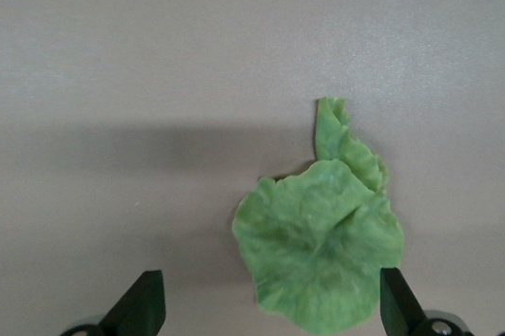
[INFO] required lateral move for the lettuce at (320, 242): right
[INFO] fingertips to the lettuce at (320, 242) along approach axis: 6.3 centimeters
